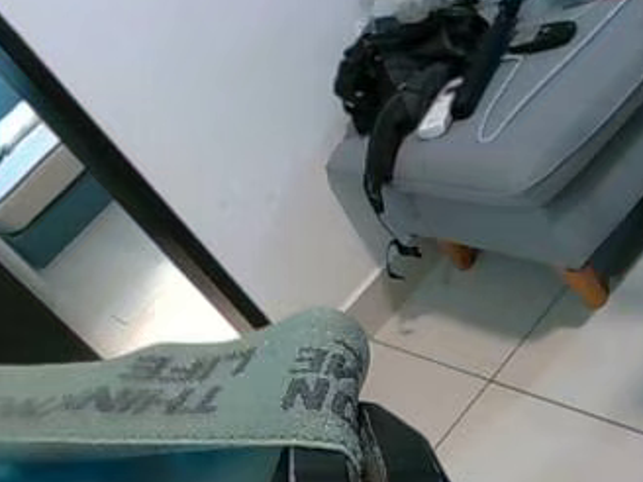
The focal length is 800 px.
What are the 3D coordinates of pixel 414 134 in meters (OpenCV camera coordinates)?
(0.131, -0.150, 1.155)

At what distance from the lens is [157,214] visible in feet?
4.030

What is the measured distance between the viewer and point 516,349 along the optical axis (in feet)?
3.860

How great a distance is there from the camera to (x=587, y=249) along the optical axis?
1047mm

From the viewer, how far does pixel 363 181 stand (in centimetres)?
120.9

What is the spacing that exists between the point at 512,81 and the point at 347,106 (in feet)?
0.888

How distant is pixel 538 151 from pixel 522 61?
206mm

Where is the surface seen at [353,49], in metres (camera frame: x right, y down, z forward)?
(0.047, -0.284, 1.225)

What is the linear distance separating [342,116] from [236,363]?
1.254 m

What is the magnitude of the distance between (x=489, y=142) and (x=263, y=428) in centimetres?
96.8

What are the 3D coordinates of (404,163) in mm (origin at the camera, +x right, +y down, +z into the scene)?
(117, -109, 1153)

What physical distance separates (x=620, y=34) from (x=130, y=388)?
103.9cm

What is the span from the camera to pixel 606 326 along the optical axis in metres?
1.108

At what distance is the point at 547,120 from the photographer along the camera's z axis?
99.9 cm

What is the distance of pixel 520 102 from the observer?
104.9 cm

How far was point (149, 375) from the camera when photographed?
12.2 centimetres

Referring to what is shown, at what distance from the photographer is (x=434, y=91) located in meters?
1.171
